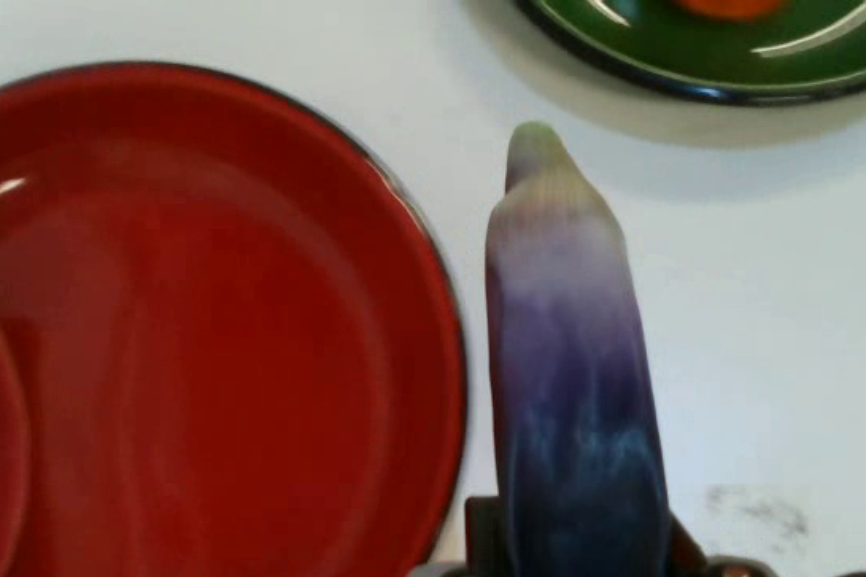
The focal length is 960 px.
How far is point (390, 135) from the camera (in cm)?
37.1
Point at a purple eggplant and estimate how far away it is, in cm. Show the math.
Position in the image: (574, 460)
Edge pixels: (495, 422), (654, 402)
Size in the image = sqrt((654 - 495)^2 + (422 - 402)^2) = 160 px
Actual size ≈ 2.4 cm
Depth = focal length * actual size / size in the image = 960 * 2.4 / 160 = 14.4 cm
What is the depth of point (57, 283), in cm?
36.1
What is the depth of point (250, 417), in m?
0.349
